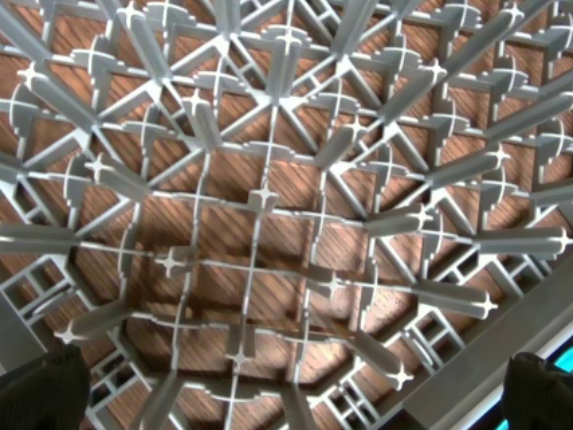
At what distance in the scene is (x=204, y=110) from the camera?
207 mm

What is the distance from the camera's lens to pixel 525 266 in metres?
0.29

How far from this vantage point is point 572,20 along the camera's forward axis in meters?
0.30

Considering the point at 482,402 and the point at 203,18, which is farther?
the point at 203,18

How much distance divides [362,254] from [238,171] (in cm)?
9.9

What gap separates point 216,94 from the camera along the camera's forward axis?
0.27 meters

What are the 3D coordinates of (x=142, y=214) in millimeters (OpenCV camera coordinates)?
(-90, 0, 276)

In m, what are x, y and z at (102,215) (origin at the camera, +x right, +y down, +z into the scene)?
(-0.111, 0.000, 0.265)

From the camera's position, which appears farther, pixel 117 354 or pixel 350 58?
pixel 350 58

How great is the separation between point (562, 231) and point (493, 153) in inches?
2.08

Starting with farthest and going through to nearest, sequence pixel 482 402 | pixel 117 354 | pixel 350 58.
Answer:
pixel 350 58
pixel 117 354
pixel 482 402

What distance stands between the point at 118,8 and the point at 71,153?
0.09 metres

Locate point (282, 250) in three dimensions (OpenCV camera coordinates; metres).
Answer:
(-0.002, 0.023, 0.286)

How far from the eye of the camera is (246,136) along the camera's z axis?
28.5 centimetres

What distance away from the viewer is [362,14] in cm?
23.1

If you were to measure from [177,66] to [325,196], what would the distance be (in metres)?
0.12

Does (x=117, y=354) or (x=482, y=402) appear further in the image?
(x=117, y=354)

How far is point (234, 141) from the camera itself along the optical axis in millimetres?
282

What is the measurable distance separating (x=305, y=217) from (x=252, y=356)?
9.0cm

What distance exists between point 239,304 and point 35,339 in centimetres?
11.9

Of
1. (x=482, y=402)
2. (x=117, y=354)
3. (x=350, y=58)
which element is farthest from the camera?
(x=350, y=58)

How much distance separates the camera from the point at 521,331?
0.850 ft

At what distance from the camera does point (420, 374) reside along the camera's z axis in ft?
0.92
